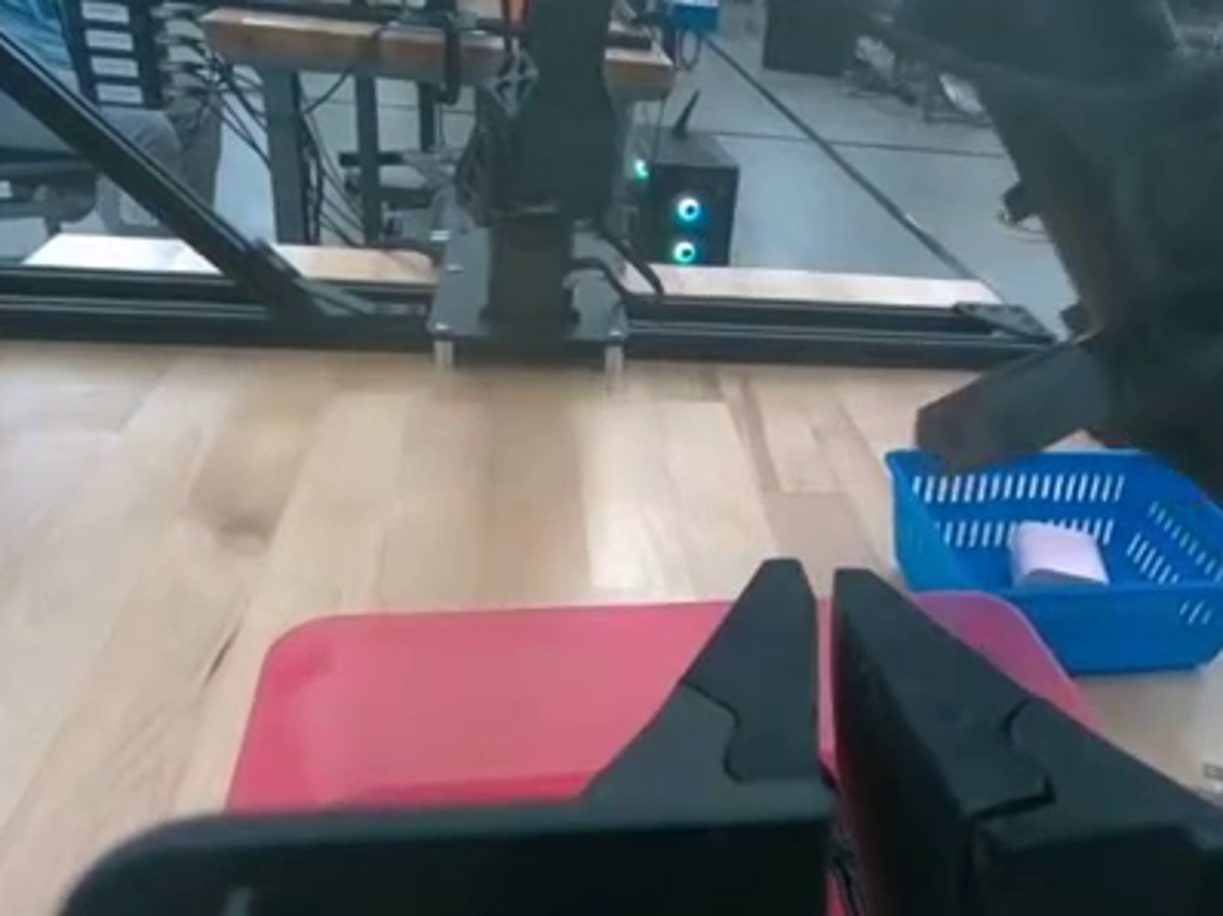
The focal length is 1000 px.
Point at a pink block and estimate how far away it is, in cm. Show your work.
Position in the image: (1052, 557)
Edge pixels: (1012, 553), (1098, 553)
Apparent size = 1098 - 1012 = 86 px
True size ≈ 4.2 cm
Distance from the camera = focal length · true size / apparent size = 1000 · 4.2 / 86 = 48.8 cm
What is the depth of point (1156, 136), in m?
0.264
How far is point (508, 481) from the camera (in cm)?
52.2
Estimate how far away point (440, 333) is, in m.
0.620
